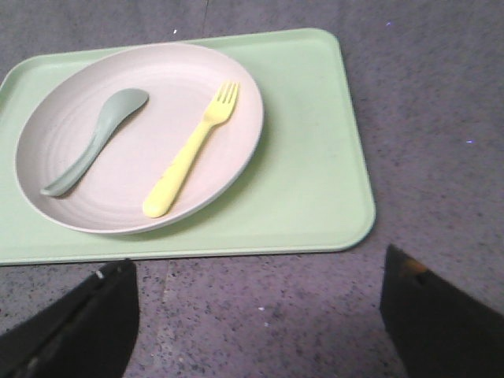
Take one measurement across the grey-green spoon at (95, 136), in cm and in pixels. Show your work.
True size ≈ 13.9 cm
Edges: (45, 195), (136, 89)
Size in the image = √((136 − 45)² + (195 − 89)²) = 140 px
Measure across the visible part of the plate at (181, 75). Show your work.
True size ≈ 21.8 cm
Edges: (19, 186), (259, 93)
Size in the image = √((259 − 19)² + (186 − 93)²) = 257 px
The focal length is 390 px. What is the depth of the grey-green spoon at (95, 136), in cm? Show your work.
Distance = focal length × true size / size in the image = 390 × 13.9 / 140 = 38.7 cm
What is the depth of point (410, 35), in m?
0.420
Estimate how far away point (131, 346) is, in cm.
11.2
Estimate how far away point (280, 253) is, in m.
0.288
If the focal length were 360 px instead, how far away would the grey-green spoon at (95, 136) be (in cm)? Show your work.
Distance = focal length × true size / size in the image = 360 × 13.9 / 140 = 35.7 cm
